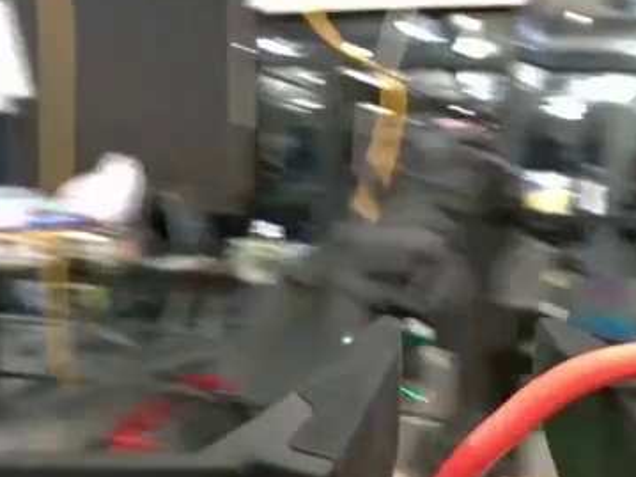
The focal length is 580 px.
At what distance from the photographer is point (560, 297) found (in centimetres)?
107.6

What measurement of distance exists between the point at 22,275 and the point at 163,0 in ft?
6.439

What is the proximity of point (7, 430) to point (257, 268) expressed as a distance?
1.497 meters

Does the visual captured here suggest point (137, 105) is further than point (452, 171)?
Yes

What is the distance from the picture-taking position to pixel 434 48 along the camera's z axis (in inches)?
131.94

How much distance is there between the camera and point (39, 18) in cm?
365.6

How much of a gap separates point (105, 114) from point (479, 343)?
348.4 cm

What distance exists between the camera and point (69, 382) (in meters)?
3.170

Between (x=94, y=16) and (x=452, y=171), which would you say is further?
(x=94, y=16)

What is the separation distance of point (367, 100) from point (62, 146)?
3.068 meters

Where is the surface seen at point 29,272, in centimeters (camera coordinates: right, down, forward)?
(-101.1, 12.1, 219.8)

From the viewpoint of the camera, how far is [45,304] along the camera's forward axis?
3.646 m

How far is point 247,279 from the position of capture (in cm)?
201.3

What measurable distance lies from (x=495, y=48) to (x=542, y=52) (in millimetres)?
286

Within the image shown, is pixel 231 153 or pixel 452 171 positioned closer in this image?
pixel 452 171

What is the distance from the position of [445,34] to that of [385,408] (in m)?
3.550

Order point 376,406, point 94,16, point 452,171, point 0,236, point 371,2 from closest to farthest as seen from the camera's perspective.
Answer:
point 376,406 < point 452,171 < point 0,236 < point 371,2 < point 94,16

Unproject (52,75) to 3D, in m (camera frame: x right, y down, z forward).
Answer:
(-1.562, -0.972, 3.682)

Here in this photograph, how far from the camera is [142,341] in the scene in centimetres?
362.9

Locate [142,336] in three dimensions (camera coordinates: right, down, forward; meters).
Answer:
(-1.040, 0.593, 3.648)

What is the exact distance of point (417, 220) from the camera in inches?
15.49

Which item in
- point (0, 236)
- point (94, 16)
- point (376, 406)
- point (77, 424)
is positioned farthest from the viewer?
point (94, 16)

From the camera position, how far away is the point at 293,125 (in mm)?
3544
